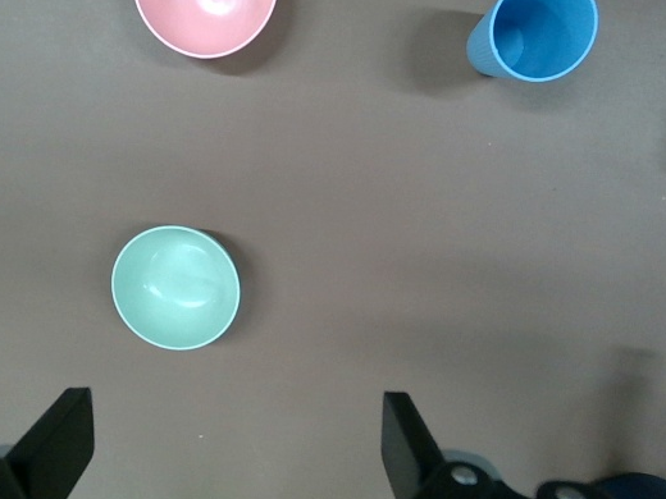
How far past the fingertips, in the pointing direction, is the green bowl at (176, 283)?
Approx. 393 mm.
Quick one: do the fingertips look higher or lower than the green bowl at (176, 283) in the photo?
Lower.
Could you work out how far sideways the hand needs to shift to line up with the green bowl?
97 mm to the left.
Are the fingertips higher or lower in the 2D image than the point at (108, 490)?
Higher.
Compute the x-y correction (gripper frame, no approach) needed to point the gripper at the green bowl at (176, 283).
97 mm to the left and 55 mm down.
